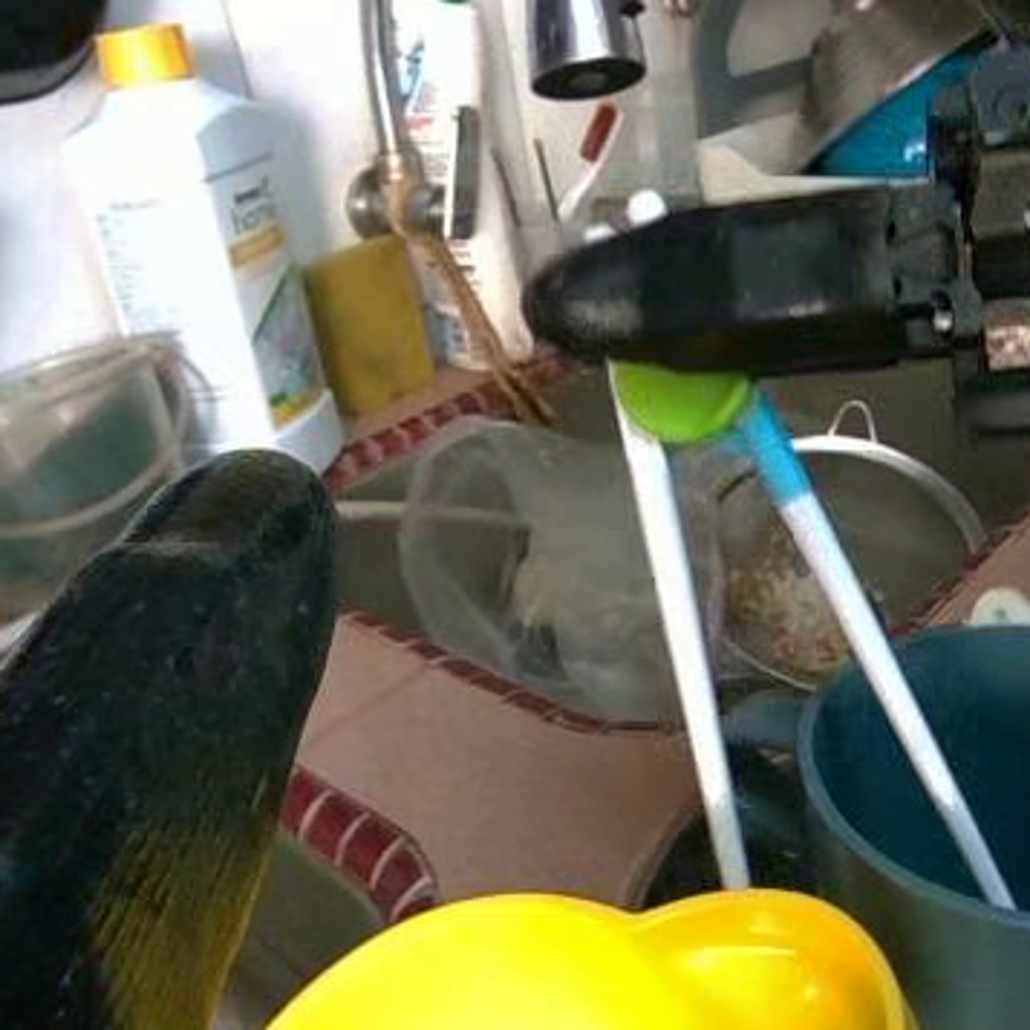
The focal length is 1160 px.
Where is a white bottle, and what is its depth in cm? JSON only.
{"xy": [177, 165], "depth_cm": 50.9}
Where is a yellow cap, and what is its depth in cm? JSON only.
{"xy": [137, 56], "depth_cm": 51.3}
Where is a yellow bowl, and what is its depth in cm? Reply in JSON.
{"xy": [745, 1008], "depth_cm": 19.3}
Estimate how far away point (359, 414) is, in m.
0.673
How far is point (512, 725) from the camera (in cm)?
39.0
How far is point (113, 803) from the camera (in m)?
0.061
